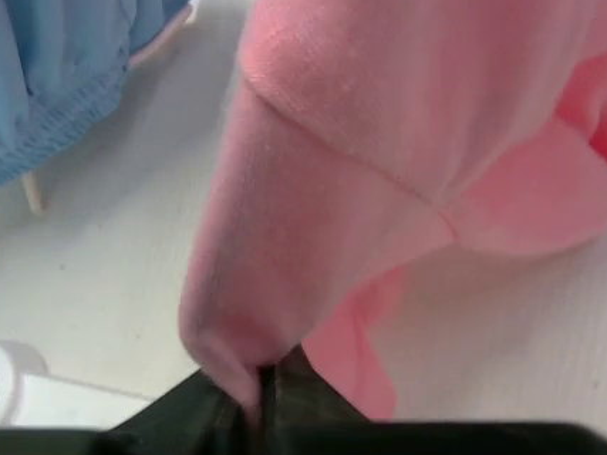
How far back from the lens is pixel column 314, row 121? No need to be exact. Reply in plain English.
Along the camera's viewing axis, pixel column 314, row 121 is 10 cm out.

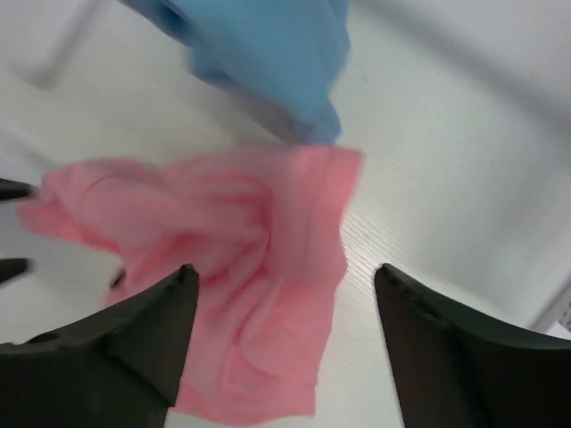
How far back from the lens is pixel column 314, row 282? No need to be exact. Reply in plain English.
Along the camera's viewing axis, pixel column 314, row 282 is 33 cm out.

